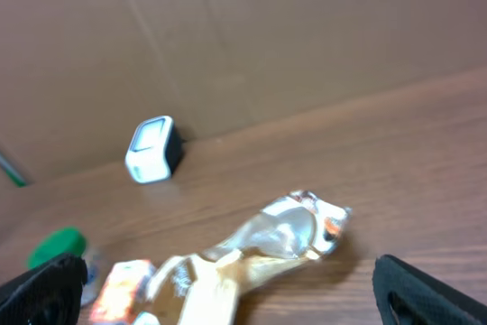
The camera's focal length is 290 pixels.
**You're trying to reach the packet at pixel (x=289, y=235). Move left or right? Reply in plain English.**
I'm going with right.

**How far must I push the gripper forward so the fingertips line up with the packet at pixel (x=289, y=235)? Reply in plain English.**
Something like 153 millimetres.

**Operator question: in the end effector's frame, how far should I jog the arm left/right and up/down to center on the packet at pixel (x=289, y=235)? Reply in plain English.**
The gripper should go 52 millimetres right and 109 millimetres down.

